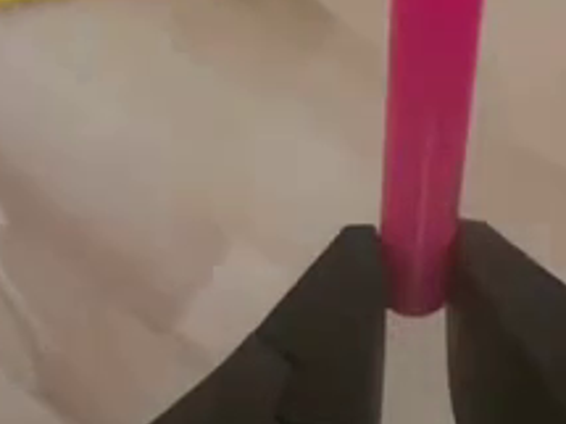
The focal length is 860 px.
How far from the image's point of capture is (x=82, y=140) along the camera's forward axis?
346 millimetres

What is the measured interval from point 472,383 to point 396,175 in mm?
25

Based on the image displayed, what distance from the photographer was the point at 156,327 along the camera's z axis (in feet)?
1.100

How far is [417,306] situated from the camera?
0.108 meters

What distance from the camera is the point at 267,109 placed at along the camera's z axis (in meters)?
0.335

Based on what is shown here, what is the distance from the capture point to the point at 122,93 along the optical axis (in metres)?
0.345

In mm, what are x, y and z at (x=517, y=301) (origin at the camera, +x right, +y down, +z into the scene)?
(23, 8, 82)

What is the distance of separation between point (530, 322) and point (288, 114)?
10.32 inches

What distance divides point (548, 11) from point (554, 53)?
1.7cm

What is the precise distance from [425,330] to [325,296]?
244 millimetres

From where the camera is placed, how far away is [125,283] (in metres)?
0.339

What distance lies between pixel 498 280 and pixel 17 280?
0.943 feet

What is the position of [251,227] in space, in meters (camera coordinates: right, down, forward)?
(-0.012, 0.005, 0.333)

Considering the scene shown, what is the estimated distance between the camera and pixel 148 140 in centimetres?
34.2

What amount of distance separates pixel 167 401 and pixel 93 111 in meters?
0.117

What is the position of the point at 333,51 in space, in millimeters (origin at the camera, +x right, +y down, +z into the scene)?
(20, -64, 333)

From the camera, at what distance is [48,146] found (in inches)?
13.69

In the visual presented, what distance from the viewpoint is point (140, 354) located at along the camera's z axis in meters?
0.336
